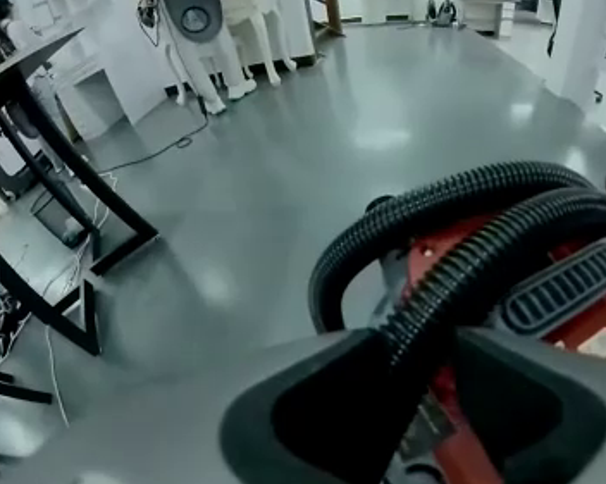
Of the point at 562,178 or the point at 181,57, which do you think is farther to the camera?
the point at 181,57

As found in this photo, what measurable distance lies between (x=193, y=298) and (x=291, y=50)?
2176mm

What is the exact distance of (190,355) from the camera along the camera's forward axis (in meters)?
0.723

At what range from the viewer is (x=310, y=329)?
0.659m

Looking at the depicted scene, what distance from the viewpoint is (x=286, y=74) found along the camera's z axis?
2.058m

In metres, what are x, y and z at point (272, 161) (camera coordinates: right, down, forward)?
(-0.147, -0.357, 1.187)

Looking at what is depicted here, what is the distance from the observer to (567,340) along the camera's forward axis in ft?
0.351

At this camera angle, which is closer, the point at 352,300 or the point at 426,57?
the point at 352,300

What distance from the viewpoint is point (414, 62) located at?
164.0 centimetres

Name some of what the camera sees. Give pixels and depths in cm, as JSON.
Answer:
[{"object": "hose", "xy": [443, 276], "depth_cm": 10.8}]

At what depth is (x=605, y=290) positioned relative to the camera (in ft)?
0.276

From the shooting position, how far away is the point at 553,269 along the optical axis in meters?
0.098

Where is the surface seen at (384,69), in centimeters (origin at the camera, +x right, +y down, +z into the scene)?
(52.8, -129.7, 163.5)

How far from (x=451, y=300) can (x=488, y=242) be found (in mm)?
36

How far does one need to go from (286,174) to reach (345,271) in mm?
936

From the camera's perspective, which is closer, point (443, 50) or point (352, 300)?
point (352, 300)

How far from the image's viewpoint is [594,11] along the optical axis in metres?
0.399

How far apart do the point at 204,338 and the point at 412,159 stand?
0.921m
